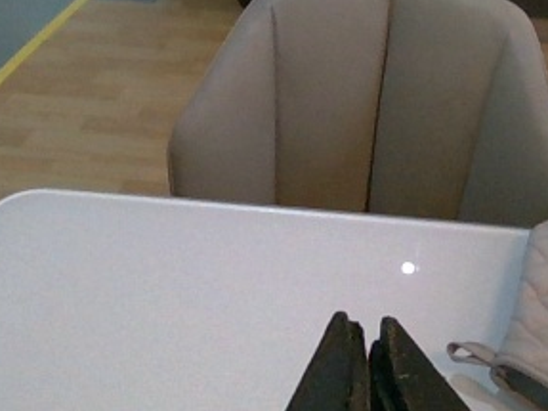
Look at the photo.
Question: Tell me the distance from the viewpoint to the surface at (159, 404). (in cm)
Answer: 56.7cm

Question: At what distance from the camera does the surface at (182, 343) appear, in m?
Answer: 0.623m

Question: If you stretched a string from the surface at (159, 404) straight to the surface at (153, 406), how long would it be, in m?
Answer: 0.004m

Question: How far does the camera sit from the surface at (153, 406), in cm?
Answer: 56.5cm

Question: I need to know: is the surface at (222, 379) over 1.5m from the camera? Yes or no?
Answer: no

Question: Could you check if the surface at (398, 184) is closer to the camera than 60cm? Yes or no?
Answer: no

